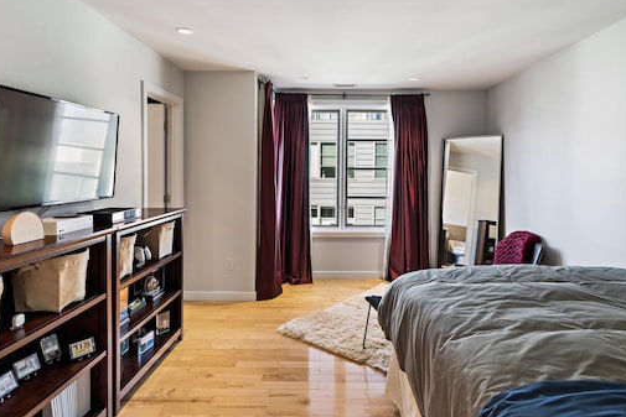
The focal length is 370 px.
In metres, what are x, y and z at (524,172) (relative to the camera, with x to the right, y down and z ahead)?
(2.13, -0.37, 3.61)

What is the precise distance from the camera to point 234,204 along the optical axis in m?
3.86

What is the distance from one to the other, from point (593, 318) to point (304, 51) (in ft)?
8.78

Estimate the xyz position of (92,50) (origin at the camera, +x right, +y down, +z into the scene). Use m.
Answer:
(-1.42, -1.03, 2.35)

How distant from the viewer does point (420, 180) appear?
14.8 ft

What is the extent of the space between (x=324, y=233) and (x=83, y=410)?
3.13 metres

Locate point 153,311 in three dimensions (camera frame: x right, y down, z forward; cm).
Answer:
(-109, 70, 259)

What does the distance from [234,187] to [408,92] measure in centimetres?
245

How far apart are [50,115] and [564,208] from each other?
3.61 m

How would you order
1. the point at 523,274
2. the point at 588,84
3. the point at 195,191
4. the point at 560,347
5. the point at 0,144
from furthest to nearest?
the point at 195,191
the point at 588,84
the point at 523,274
the point at 0,144
the point at 560,347

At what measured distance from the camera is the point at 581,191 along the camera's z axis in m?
2.76

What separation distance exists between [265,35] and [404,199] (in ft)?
8.67

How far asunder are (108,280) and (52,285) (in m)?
0.33

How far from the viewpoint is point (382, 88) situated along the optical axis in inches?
177

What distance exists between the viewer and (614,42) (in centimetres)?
238

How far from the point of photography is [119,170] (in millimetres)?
2729

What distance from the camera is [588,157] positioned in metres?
2.68

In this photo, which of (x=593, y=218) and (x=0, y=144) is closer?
(x=0, y=144)

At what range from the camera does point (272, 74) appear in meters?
3.85

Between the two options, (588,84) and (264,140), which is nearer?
(588,84)

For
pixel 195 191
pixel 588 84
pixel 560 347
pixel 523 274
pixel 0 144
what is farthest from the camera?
pixel 195 191

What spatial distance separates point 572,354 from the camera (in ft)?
3.84

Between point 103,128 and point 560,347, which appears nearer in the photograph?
point 560,347
